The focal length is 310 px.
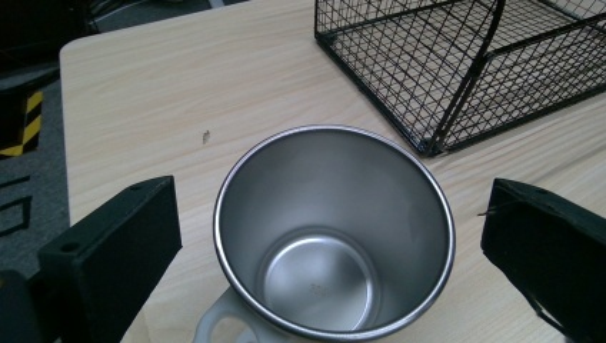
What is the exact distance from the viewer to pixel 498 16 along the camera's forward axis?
159mm

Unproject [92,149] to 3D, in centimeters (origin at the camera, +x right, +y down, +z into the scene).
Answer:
(-17.7, -1.9, 25.8)

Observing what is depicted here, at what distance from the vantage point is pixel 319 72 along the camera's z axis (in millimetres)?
324

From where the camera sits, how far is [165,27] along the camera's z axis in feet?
1.221

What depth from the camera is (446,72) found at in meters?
0.326

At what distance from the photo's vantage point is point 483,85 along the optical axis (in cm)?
31.7

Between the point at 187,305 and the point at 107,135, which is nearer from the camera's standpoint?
the point at 187,305

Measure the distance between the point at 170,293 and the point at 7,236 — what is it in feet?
3.124

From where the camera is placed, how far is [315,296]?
0.579 feet

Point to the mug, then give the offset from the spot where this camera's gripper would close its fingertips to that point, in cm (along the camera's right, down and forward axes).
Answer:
(335, 232), offset (1.0, 2.9, 7.5)

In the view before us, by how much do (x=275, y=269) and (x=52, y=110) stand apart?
129.2cm

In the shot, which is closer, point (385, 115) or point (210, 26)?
point (385, 115)

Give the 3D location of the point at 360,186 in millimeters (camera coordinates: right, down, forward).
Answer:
(31, 8, 170)

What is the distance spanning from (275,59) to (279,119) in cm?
9.3

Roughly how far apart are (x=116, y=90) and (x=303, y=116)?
188 mm

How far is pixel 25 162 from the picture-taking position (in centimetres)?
96.2

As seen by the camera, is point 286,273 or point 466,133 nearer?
point 286,273

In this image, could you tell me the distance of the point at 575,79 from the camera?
0.320 m
